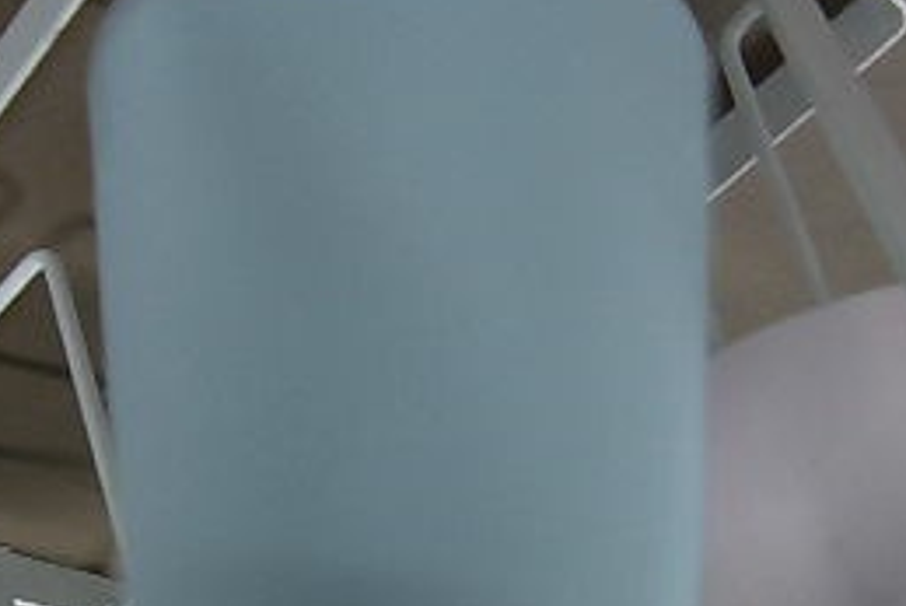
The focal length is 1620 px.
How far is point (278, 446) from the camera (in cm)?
16.9
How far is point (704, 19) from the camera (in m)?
0.299
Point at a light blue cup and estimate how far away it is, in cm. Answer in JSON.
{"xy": [397, 127], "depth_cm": 17.1}
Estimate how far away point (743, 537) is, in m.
0.238
